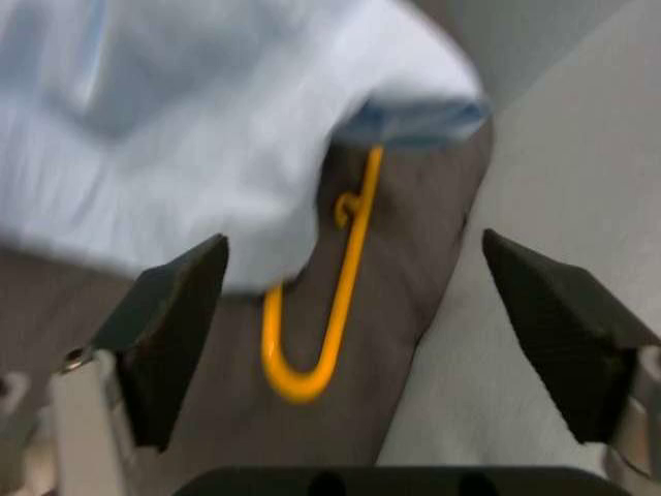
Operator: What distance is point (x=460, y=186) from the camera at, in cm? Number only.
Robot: 32.8
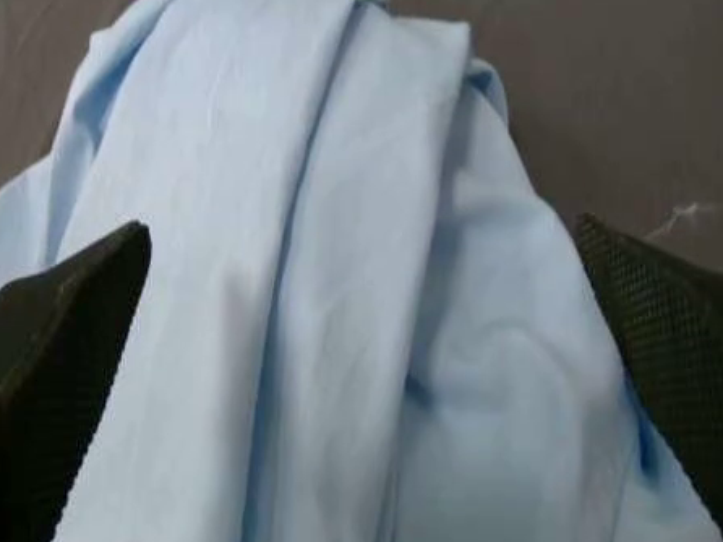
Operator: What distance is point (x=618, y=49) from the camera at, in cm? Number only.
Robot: 25.1
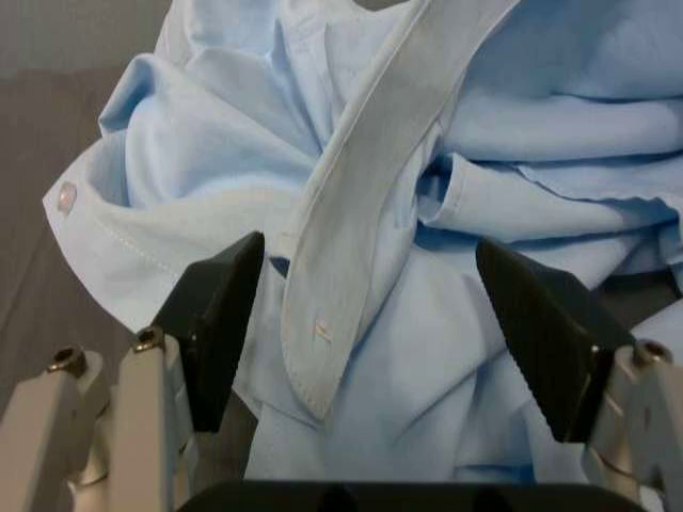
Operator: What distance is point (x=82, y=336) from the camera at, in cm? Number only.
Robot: 16.4
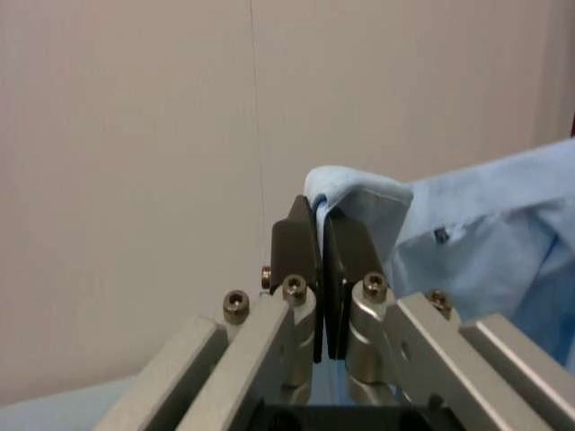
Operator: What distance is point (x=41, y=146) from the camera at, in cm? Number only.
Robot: 50.8
